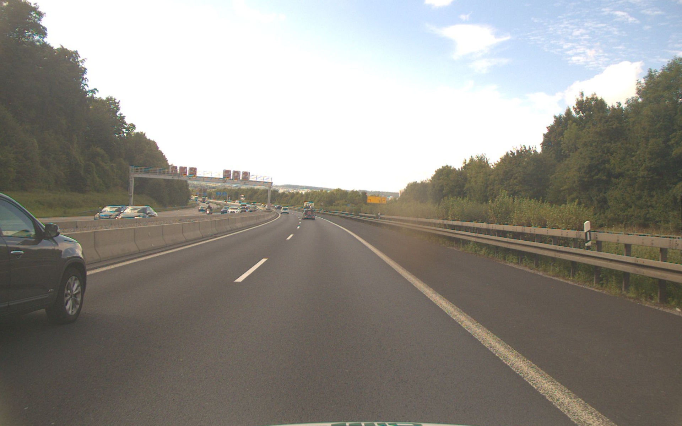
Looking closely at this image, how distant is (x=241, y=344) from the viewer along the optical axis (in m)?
6.61

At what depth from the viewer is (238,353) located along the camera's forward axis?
613 centimetres

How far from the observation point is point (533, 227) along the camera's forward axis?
1762cm

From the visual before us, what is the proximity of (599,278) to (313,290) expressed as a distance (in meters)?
7.20

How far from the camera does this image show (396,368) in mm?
5571

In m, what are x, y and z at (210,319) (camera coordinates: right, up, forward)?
(-1.92, -1.48, 8.08)

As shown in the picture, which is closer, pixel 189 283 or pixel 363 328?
pixel 363 328

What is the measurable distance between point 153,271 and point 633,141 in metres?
44.3

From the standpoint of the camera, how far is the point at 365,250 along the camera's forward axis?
72.9 feet

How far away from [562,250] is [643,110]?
36876mm

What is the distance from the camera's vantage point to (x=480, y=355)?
20.1 feet

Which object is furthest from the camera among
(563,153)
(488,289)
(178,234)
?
(563,153)

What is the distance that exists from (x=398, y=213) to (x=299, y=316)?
136 feet

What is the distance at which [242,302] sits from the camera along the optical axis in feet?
31.1

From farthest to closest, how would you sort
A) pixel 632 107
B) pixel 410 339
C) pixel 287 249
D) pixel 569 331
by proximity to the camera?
pixel 632 107 → pixel 287 249 → pixel 569 331 → pixel 410 339

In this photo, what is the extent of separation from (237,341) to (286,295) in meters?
3.61

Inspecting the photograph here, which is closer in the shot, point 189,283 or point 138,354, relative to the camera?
point 138,354

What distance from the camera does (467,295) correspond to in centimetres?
1075

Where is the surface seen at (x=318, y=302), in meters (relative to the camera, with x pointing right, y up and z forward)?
(-0.47, -1.50, 9.66)

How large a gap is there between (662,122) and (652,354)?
44.1 m

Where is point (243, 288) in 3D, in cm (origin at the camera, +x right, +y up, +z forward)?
(-200, -145, 1109)

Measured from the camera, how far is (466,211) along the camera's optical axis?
2788cm

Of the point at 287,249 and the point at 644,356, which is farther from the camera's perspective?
the point at 287,249
